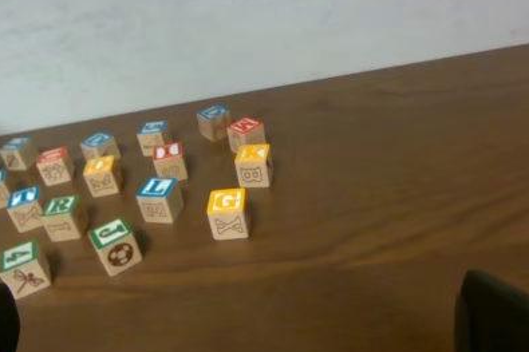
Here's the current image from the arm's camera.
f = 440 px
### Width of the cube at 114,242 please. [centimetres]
2.9 centimetres

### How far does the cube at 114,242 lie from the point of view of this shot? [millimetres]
341 millimetres

